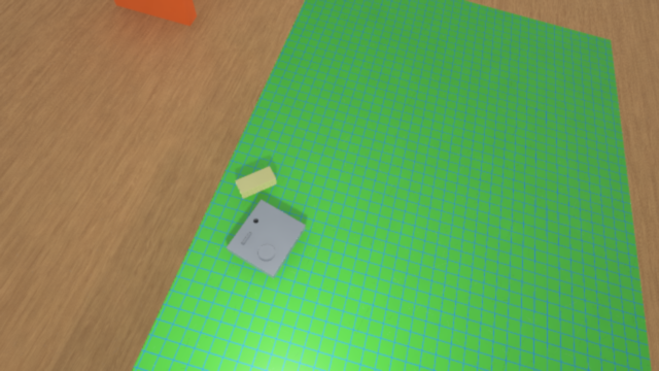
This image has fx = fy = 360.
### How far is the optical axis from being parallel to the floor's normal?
Approximately 26 degrees.

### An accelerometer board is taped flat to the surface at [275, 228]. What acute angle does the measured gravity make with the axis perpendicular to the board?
Approximately 0 degrees.

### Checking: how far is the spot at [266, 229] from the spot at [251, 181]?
Approximately 5.3 inches.

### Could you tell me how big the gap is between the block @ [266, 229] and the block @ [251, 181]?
Approximately 1.5 inches.

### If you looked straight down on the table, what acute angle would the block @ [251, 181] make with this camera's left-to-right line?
Approximately 29 degrees.

